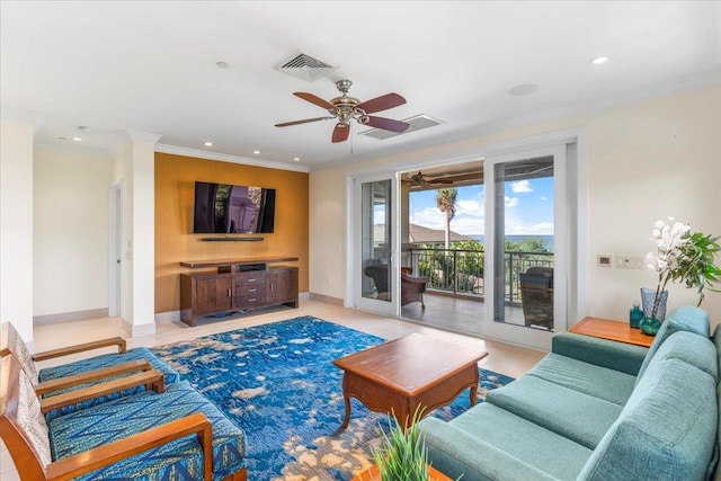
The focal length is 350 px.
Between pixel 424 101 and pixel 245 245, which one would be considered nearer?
pixel 424 101

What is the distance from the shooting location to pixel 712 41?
8.02 ft

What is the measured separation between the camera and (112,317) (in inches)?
226

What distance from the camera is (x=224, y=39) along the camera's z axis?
2436 millimetres

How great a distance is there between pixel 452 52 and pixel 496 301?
10.1 feet

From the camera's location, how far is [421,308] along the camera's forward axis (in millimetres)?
6496

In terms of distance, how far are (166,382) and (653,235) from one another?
3795 mm

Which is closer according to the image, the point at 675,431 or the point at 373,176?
the point at 675,431

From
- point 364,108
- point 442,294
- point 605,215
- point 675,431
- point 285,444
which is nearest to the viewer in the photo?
point 675,431

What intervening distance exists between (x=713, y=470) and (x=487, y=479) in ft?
2.01

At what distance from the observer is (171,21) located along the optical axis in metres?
2.22

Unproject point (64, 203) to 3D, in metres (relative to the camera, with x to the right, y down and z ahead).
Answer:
(-4.50, -0.57, 5.36)

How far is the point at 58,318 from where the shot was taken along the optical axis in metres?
5.34

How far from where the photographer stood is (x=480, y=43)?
97.3 inches

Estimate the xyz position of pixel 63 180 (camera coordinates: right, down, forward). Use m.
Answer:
(-4.51, -0.91, 5.35)

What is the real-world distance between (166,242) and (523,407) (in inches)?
211

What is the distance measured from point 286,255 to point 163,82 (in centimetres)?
415

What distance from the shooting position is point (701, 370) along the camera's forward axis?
4.47ft

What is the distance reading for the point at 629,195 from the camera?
11.1 ft

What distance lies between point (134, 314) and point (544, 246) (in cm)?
528

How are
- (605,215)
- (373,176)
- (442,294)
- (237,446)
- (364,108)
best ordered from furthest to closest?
(442,294) > (373,176) > (605,215) > (364,108) > (237,446)

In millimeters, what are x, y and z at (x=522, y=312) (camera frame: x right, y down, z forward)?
(1999, 891, 4352)

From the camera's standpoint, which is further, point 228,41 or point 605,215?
point 605,215
